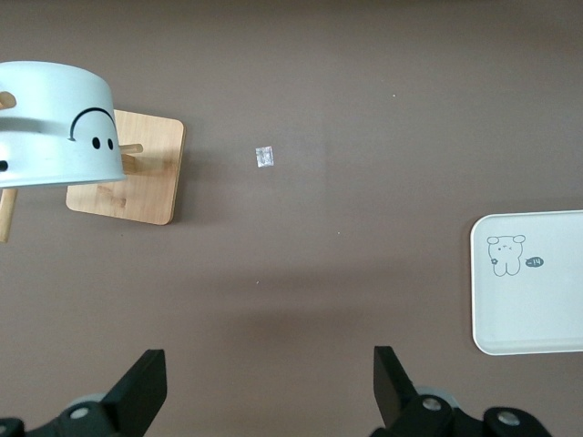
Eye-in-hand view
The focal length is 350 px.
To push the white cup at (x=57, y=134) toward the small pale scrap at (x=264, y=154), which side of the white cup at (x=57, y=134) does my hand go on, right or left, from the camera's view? Left
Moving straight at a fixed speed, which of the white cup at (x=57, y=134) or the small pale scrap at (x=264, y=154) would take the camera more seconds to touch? The small pale scrap
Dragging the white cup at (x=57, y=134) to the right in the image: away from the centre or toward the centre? Toward the centre
